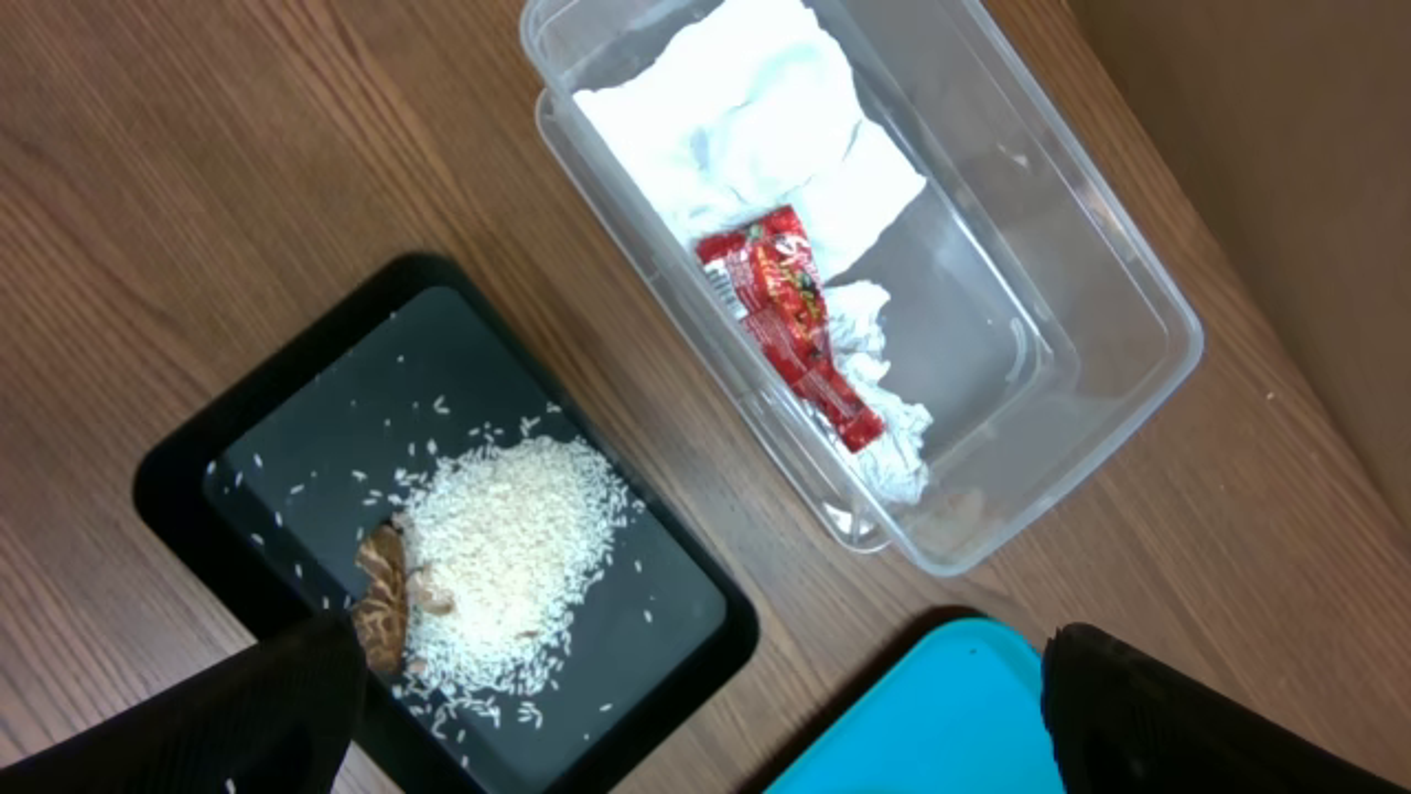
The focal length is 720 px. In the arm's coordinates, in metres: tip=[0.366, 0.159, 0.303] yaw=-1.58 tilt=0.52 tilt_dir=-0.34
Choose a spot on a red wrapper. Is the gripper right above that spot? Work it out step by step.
Red wrapper: at (761, 272)
Where the gripper would land: (606, 481)
Gap right in the image ≈ 0.077 m
Gap up in the image ≈ 0.112 m
Image right, in the arm's axes = (cos(yaw), sin(yaw)) = (cos(-1.58), sin(-1.58)) = (-0.009, -1.000)
Image up, in the arm's axes = (-sin(yaw), cos(yaw)) = (1.000, -0.009)
Move = gap right × image right + gap up × image up = 0.077 × (-0.009, -1.000) + 0.112 × (1.000, -0.009) = (0.111, -0.078) m
Goal = tip + move = (0.366, 0.159) + (0.111, -0.078) = (0.477, 0.081) m
Distance to move = √(0.111² + (-0.078)²) = 0.136 m
Lined up (within 0.02 m)? 0.136 ≥ 0.02, so no
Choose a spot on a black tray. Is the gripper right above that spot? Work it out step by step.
Black tray: at (331, 411)
Where the gripper would land: (606, 481)
Gap right in the image ≈ -0.144 m
Gap up in the image ≈ 0.037 m
Image right, in the arm's axes = (cos(yaw), sin(yaw)) = (cos(-1.58), sin(-1.58)) = (-0.009, -1.000)
Image up, in the arm's axes = (-sin(yaw), cos(yaw)) = (1.000, -0.009)
Move = gap right × image right + gap up × image up = -0.144 × (-0.009, -1.000) + 0.037 × (1.000, -0.009) = (0.038, 0.144) m
Goal = tip + move = (0.366, 0.159) + (0.038, 0.144) = (0.404, 0.303) m
Distance to move = √(0.038² + 0.144²) = 0.149 m
Lined up (within 0.02 m)? 0.149 ≥ 0.02, so no
